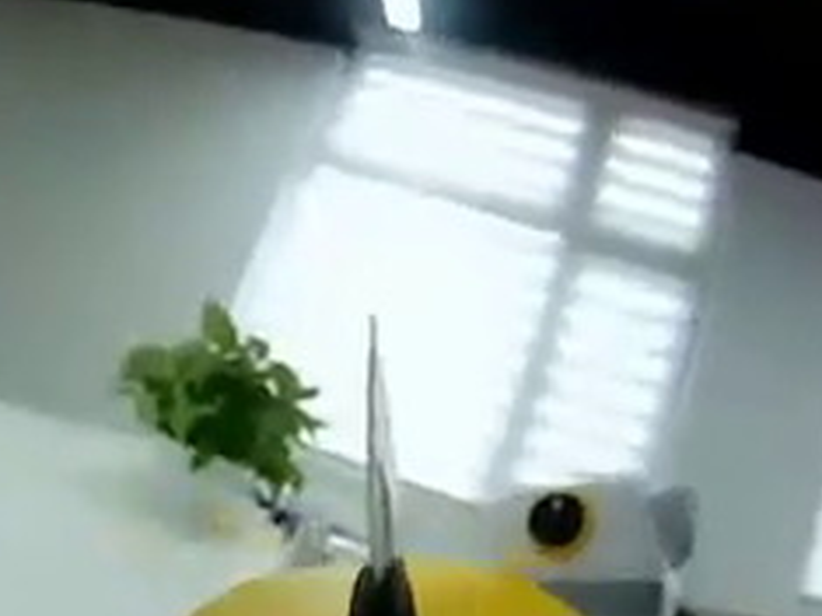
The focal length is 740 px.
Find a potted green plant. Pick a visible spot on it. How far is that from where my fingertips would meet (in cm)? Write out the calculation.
Where the fingertips would meet: pixel (354, 505), depth: about 12.4 cm
Potted green plant: pixel (215, 393), depth: about 117.6 cm
Forward = object depth - fingertip depth = 117.6 - 12.4 = 105.2 cm
Right of the fingertips: about -25.0 cm
Down from the fingertips: about 23.5 cm
Straight-line distance = sqrt(forward^2 + right^2 + down^2) = sqrt(105.2^2 + (-25.0)^2 + 23.5^2) = 110.7 cm
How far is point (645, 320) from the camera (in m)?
2.608
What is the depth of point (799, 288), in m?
2.514
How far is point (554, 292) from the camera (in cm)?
269.6
